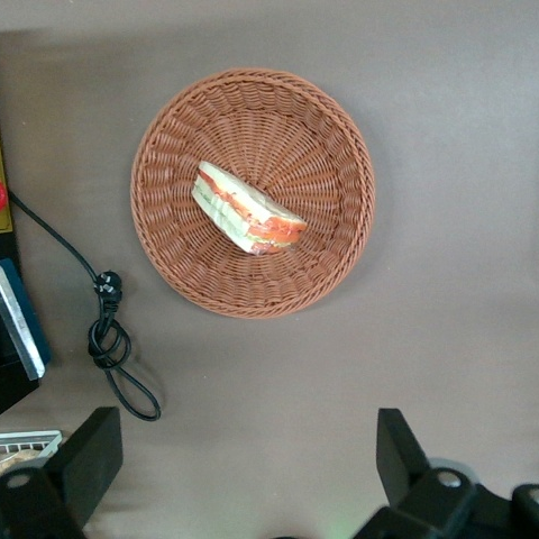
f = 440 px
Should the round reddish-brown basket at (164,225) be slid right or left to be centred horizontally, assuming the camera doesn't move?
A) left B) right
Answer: B)
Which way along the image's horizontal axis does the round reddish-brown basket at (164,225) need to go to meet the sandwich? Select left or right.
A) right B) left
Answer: A)
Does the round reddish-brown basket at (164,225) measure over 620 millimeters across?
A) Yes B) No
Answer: B)
